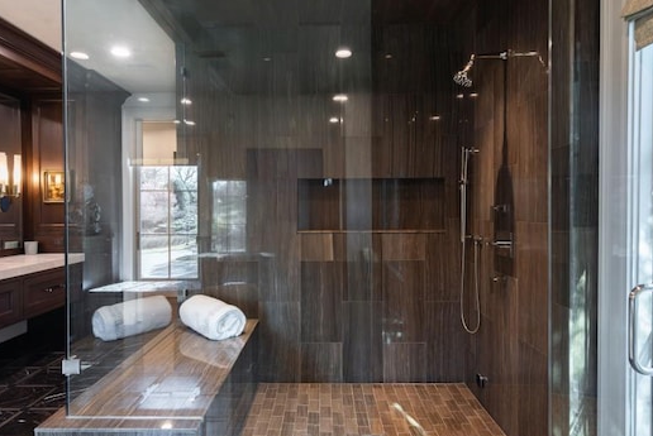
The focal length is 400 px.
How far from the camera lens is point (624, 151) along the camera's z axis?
148 cm

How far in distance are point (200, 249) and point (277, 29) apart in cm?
170

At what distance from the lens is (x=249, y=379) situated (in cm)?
272

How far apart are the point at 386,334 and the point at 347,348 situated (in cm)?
32

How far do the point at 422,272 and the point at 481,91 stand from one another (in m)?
1.36

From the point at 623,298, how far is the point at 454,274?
158 centimetres

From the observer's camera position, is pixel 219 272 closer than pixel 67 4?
No

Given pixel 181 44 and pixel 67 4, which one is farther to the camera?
pixel 181 44

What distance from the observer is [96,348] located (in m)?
2.13

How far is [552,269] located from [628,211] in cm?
48

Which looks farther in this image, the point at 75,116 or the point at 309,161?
the point at 309,161

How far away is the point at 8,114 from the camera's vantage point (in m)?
3.32

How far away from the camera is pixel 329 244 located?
120 inches

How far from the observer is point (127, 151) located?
2522 millimetres

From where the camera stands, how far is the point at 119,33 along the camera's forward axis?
233cm

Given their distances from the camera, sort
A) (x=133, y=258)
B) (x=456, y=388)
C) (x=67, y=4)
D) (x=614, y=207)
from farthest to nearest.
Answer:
(x=456, y=388) > (x=133, y=258) > (x=67, y=4) > (x=614, y=207)

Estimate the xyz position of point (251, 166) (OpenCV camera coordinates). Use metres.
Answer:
(-0.58, -0.40, 2.97)

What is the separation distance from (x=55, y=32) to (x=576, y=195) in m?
3.40

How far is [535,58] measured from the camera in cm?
203

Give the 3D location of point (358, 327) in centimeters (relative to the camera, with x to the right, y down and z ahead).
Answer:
(24, 83, 308)

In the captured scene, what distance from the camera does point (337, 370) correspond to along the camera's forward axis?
3056mm

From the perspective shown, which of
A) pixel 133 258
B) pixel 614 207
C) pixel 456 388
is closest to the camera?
pixel 614 207

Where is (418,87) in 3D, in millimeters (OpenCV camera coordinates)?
(683, -985, 3003)
